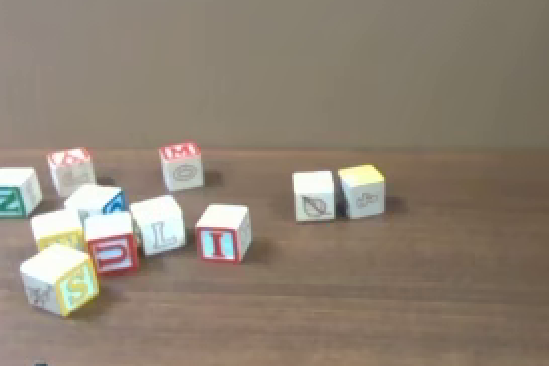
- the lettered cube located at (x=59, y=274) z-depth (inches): 15.5
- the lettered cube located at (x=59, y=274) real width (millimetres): 44
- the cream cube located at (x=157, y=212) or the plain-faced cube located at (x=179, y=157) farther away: plain-faced cube
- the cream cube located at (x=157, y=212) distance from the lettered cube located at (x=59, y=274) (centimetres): 8.4
